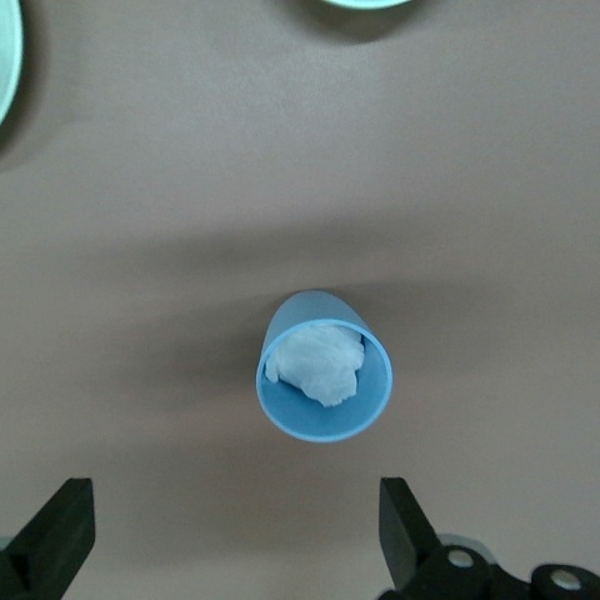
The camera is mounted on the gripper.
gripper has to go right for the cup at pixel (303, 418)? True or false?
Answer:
true
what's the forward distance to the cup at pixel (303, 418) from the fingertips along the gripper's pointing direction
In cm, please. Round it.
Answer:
15 cm
